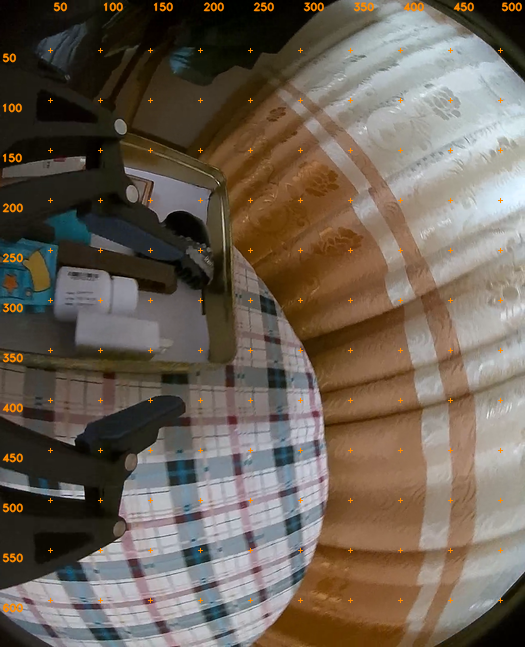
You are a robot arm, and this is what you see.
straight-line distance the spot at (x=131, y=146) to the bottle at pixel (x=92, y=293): 6.0 inches.
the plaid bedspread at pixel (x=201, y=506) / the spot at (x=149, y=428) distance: 5.2 inches.
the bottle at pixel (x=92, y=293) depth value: 5.0 inches.
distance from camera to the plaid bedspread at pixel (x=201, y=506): 6.3 inches.
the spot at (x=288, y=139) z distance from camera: 18.8 inches.
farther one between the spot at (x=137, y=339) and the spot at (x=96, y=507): The spot at (x=137, y=339).
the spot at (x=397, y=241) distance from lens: 13.3 inches.
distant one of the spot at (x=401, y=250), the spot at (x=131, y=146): The spot at (x=401, y=250).
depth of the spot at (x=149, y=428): 3.2 inches.
